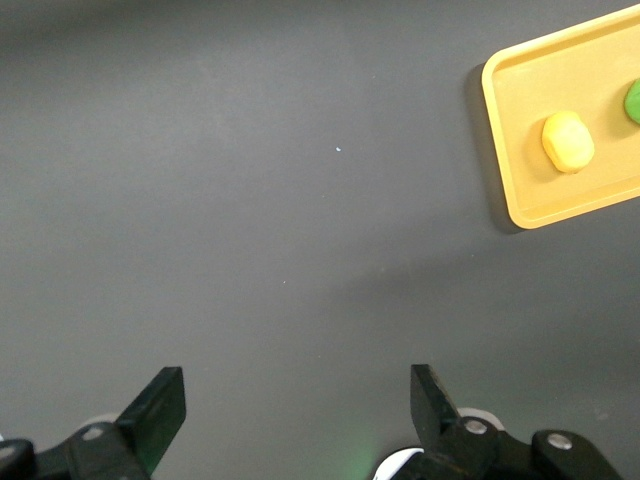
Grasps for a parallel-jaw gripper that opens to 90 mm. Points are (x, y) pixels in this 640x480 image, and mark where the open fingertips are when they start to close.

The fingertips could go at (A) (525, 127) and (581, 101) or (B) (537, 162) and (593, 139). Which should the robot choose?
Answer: B

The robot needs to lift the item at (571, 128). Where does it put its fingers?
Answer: [[535, 152], [591, 135]]

